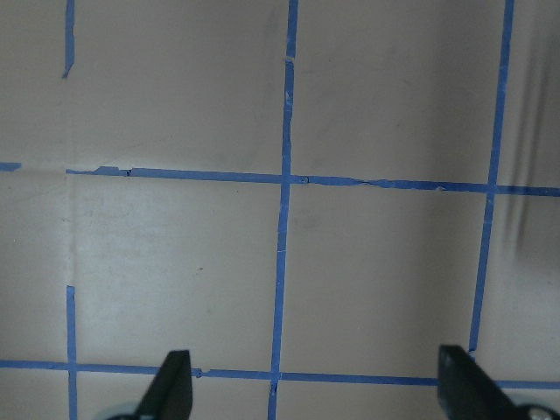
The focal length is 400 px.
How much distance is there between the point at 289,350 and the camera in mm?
485

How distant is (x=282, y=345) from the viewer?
1.587 ft

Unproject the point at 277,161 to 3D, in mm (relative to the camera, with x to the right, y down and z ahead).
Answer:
(-8, -52, 456)

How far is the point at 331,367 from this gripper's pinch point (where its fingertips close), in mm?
358

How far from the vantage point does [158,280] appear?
1.549ft

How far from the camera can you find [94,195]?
0.459 m

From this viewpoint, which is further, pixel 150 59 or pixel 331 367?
pixel 331 367

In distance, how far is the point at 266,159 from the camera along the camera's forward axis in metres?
0.456

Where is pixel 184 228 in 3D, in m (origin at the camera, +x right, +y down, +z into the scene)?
(-0.116, 0.025, 0.465)

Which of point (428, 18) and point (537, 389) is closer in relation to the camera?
point (428, 18)

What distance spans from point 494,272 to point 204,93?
15.49 inches

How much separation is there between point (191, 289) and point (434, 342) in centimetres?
29.7

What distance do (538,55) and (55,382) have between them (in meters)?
0.677

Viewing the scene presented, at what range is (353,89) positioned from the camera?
44.7cm

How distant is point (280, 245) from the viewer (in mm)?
468

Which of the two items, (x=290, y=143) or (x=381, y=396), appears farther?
(x=381, y=396)

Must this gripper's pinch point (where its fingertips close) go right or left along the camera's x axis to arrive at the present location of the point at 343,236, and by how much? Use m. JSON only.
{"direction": "right", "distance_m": 0.057}

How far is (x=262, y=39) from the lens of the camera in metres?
0.439

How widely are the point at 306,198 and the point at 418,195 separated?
0.421ft

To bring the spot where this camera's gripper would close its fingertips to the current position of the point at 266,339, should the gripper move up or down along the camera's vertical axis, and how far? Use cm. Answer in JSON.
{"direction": "down", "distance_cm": 9.7}

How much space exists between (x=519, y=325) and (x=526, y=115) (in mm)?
248

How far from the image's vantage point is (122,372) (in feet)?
1.595

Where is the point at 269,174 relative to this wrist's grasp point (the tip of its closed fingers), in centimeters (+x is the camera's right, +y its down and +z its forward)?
(-2.9, -9.7, 29.8)

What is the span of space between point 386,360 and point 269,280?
17.3 centimetres

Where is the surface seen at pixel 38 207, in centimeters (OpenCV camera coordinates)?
(-28.2, 0.1, 46.0)
